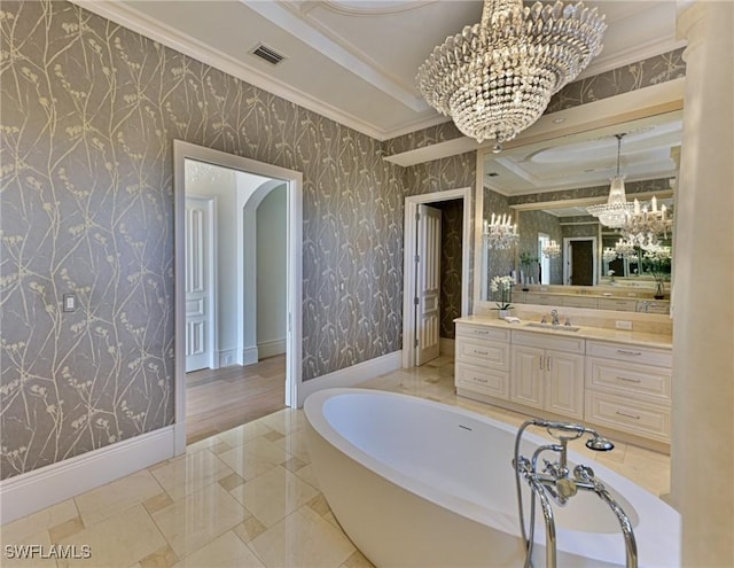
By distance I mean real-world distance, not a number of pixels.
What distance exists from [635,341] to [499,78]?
2215mm

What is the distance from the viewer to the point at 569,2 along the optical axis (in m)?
2.18

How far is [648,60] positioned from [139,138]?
3.67 meters

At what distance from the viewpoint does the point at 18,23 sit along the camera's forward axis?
1.79 metres

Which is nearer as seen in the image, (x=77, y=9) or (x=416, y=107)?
(x=77, y=9)

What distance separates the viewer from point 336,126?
3.62 meters

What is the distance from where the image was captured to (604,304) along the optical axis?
126 inches

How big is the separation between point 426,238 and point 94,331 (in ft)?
12.6

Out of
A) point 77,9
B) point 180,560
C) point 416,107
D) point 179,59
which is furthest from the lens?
point 416,107

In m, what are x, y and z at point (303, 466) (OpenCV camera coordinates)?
(-0.45, 1.29, 2.37)

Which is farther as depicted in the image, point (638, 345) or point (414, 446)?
point (638, 345)

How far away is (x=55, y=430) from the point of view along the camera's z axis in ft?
6.47

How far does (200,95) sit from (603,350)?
3.77m

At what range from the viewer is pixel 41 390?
1914 millimetres

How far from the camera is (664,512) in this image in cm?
114

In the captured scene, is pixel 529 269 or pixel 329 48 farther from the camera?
pixel 529 269

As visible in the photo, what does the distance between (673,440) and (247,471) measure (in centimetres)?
237

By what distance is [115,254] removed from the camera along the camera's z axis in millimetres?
2146

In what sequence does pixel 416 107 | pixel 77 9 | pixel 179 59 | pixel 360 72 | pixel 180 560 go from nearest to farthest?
pixel 180 560
pixel 77 9
pixel 179 59
pixel 360 72
pixel 416 107

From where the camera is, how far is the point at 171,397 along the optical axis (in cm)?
244

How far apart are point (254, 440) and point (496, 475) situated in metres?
1.87

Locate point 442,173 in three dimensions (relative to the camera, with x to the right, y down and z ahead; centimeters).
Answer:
(95, -139, 425)

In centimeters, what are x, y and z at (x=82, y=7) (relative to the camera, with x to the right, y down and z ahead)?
(-169, -164, 199)
